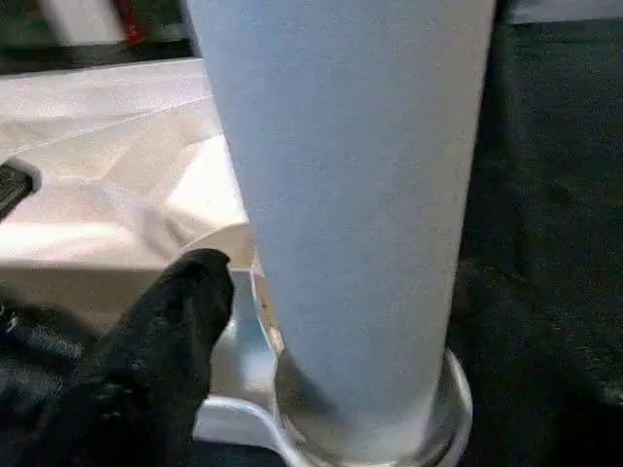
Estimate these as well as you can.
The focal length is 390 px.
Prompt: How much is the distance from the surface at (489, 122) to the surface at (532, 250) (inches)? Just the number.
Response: 5.7

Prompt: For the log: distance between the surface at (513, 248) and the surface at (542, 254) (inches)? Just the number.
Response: 0.5

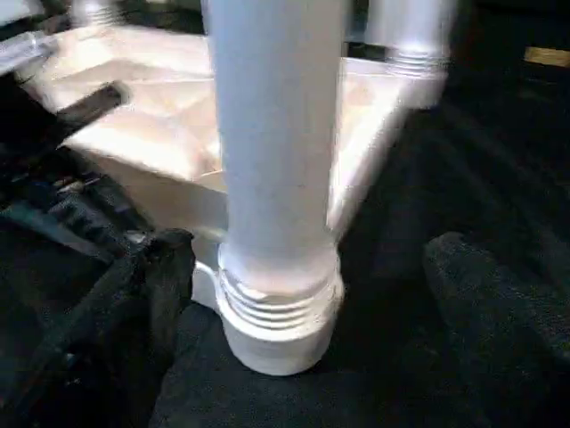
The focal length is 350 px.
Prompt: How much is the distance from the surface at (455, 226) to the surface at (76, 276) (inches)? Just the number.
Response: 10.0

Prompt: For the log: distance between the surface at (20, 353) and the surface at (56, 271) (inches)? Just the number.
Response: 2.2

